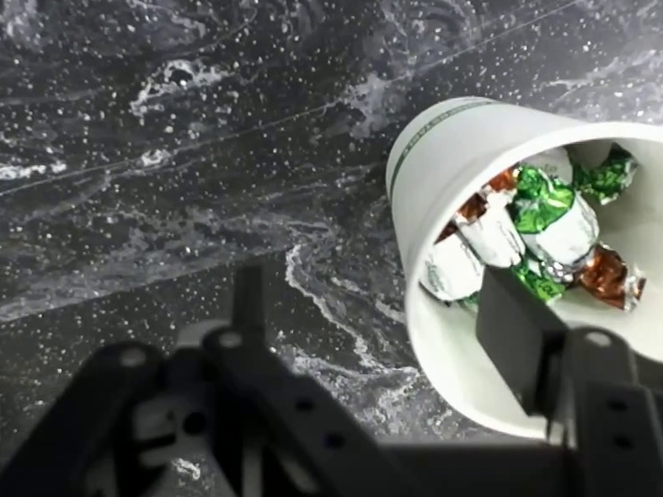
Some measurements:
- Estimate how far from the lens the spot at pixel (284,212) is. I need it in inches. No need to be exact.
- 10 in
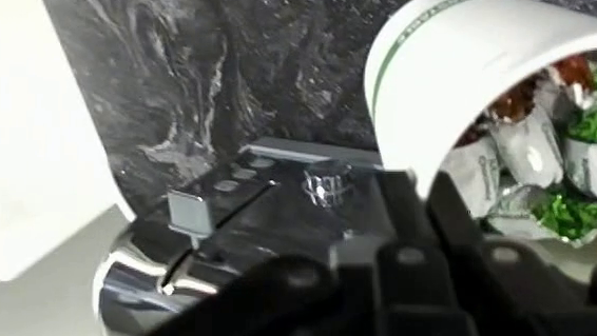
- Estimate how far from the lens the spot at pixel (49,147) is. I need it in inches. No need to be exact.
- 38 in
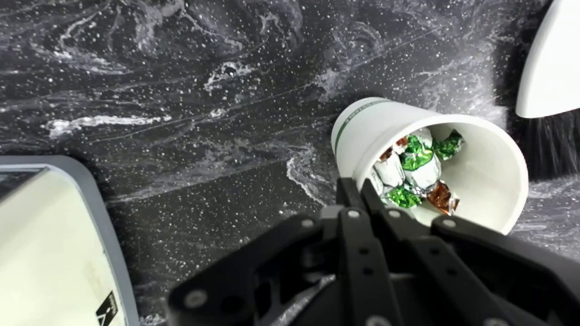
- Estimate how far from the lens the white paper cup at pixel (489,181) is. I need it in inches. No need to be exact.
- 7 in
